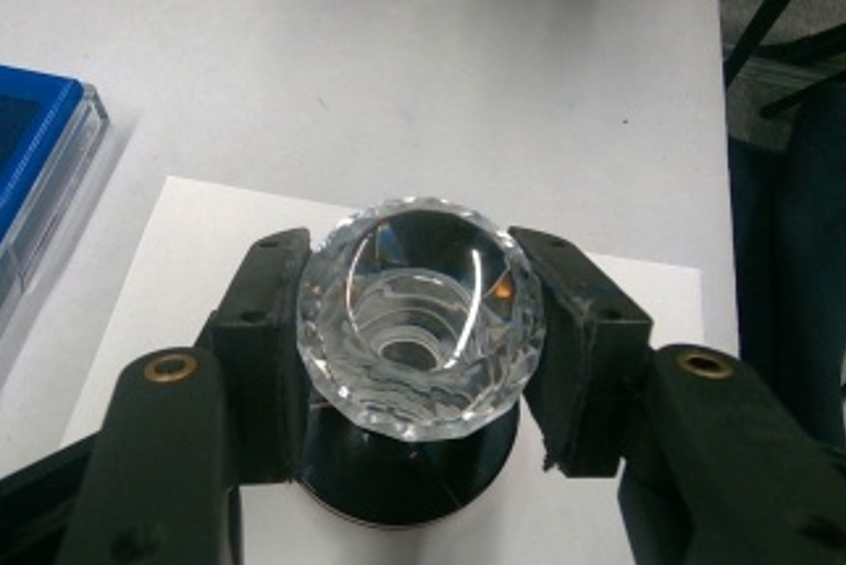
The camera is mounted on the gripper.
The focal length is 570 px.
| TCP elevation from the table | 36 mm |
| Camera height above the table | 133 mm |
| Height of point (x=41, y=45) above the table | 0 mm |
